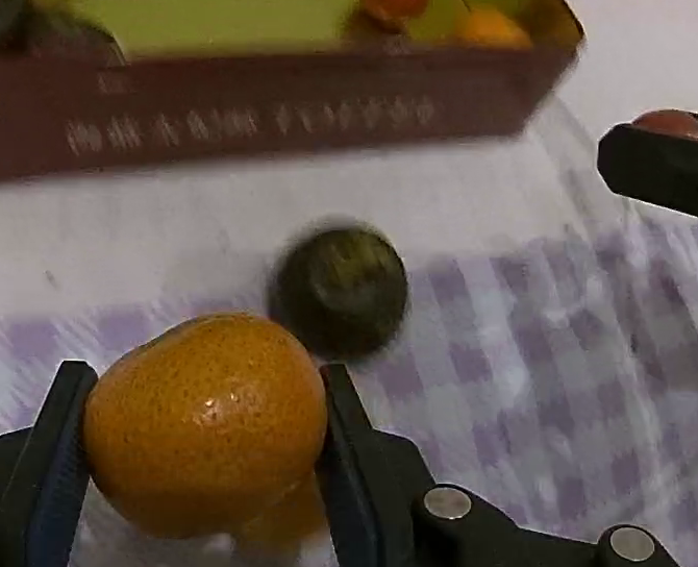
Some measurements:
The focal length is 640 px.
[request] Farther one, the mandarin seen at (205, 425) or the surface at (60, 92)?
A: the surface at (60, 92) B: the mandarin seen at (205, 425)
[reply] A
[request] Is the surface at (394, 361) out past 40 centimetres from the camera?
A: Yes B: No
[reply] B
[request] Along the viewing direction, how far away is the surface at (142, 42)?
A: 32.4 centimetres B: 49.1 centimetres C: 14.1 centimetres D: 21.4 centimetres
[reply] D
